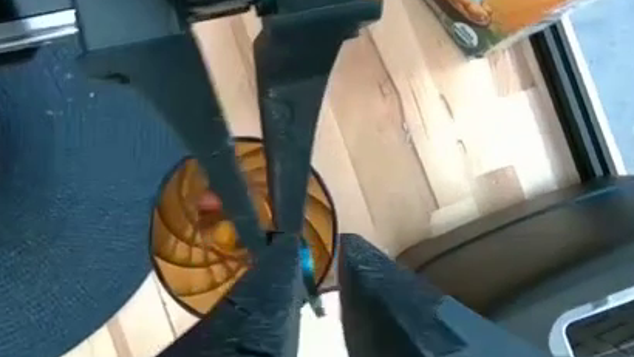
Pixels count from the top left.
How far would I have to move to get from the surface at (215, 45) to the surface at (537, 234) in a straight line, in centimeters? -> 26.9 cm
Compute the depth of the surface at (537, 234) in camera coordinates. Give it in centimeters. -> 32.3 cm
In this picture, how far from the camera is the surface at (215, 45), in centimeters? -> 39.8 cm
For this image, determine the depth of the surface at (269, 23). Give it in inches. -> 5.3 in
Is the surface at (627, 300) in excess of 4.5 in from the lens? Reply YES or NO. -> YES
